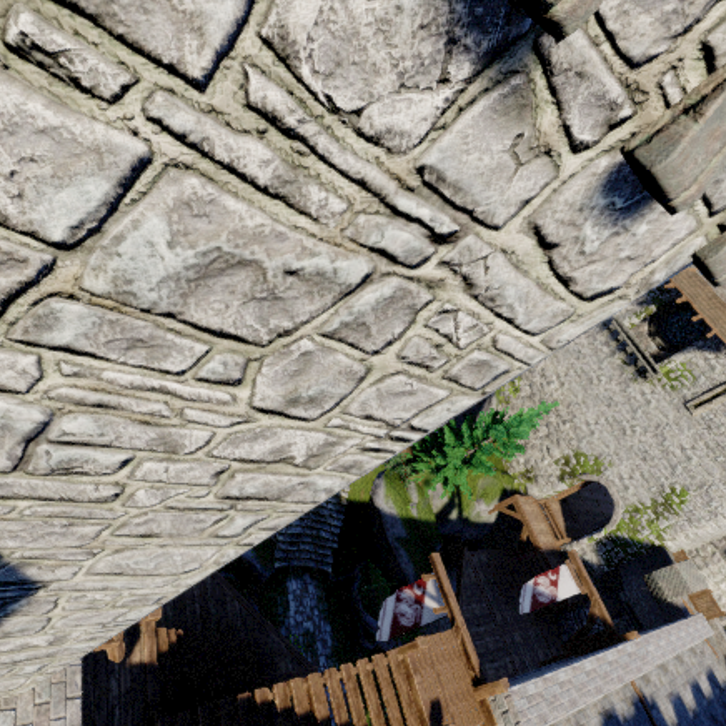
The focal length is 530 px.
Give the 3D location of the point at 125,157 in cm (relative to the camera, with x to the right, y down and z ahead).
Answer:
(-61, -53, 131)

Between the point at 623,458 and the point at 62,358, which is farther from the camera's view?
the point at 623,458

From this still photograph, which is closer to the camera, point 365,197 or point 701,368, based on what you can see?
point 365,197

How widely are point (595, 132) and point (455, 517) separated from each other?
104ft

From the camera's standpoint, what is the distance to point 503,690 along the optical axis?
43.2 ft

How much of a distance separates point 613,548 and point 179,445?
110ft

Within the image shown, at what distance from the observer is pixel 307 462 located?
3.21 meters

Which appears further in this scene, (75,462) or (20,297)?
(75,462)

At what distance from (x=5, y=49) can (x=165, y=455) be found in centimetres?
196

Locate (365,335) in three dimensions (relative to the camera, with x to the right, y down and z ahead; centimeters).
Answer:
(0, -12, 230)

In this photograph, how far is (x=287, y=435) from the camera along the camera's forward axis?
2848 millimetres

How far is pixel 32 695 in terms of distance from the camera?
20.9 ft

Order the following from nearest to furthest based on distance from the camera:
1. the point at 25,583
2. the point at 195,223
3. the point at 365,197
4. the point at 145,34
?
the point at 145,34 → the point at 195,223 → the point at 365,197 → the point at 25,583

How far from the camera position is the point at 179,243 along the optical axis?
5.20 feet

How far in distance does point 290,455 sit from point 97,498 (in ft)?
3.46

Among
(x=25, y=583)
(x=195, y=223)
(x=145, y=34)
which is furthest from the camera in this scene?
(x=25, y=583)

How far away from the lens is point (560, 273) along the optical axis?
237cm

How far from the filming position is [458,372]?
2841mm

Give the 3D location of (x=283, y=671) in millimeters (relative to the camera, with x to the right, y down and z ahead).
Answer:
(-2548, 9675, 17125)

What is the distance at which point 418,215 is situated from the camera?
1808 millimetres

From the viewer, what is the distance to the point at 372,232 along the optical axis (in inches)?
71.0

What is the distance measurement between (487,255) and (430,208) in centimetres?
41

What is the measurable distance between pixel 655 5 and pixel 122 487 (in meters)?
2.93
